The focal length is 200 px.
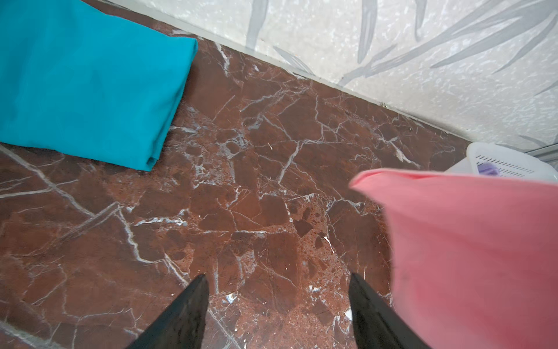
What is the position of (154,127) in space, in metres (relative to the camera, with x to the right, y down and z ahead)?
(-0.152, -0.053, 0.240)

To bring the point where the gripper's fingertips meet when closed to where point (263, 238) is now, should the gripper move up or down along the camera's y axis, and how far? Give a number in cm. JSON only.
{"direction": "down", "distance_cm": 3.3}

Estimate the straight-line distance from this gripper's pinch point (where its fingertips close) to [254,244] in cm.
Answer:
17.7

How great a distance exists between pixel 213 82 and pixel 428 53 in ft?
1.260

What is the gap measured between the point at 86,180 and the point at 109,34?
179 millimetres

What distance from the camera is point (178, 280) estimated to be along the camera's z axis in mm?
227

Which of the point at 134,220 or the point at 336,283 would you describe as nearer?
the point at 134,220

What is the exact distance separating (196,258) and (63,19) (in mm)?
324

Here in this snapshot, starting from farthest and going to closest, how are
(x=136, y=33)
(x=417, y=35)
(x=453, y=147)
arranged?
(x=453, y=147) > (x=417, y=35) > (x=136, y=33)

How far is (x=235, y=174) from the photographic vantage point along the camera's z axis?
284mm

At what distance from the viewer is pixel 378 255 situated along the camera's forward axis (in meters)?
0.320

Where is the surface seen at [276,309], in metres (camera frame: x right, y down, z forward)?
(-0.002, 0.162, 0.250)

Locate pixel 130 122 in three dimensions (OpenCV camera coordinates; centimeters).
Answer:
(-17.7, -5.7, 23.3)

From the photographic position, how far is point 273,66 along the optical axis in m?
0.364

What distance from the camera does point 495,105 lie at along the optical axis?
1.420 ft

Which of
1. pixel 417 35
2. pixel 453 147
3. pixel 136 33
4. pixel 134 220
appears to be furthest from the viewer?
pixel 453 147

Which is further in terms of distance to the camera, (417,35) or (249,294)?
(417,35)

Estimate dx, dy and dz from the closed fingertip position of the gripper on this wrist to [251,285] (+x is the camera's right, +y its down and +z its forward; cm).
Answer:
(-3.3, 8.2, 15.5)

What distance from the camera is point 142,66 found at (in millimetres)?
256

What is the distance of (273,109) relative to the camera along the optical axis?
13.27 inches

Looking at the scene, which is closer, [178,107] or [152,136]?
[152,136]

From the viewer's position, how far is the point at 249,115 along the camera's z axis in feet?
1.046

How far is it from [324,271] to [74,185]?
328 millimetres

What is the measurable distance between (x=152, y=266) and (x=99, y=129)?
0.158 meters

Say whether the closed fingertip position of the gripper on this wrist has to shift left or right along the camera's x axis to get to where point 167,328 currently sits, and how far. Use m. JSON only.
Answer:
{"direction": "left", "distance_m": 0.035}

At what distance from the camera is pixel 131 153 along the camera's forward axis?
0.225 m

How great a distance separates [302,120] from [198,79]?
182mm
